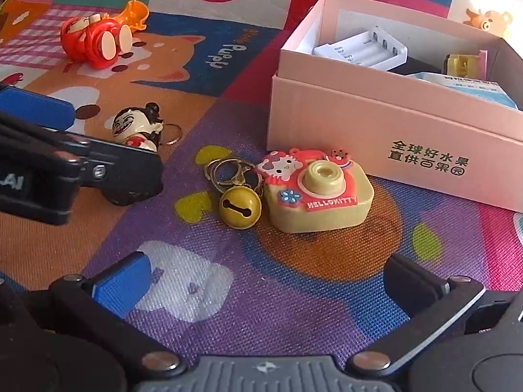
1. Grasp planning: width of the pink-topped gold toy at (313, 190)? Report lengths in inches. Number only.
2.2
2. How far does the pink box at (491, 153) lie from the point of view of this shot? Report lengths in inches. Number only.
7.0
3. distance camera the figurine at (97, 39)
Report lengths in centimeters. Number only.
28.2
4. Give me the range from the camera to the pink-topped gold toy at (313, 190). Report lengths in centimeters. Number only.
17.3
